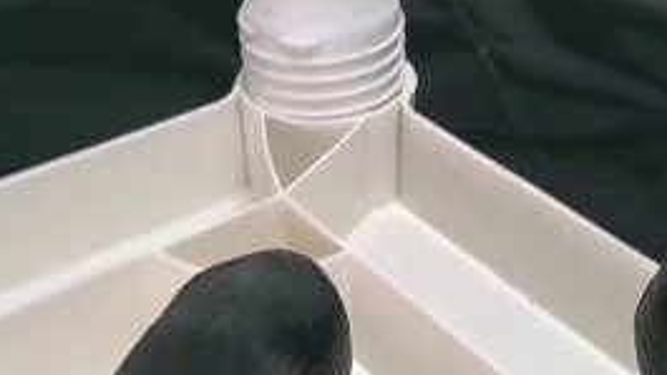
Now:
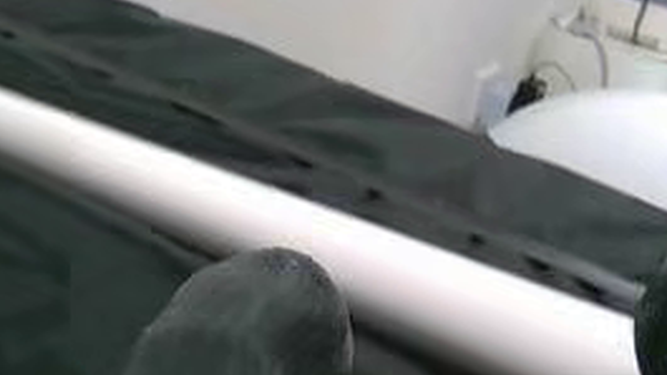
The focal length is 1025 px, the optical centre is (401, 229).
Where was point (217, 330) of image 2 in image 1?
on the gripper
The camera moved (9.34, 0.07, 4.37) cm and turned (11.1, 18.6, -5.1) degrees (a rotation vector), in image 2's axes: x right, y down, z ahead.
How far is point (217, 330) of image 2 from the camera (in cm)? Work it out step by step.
Match in image 1: it moves with the camera, so can't triangulate
Depth by eye ≈ 7.7 cm
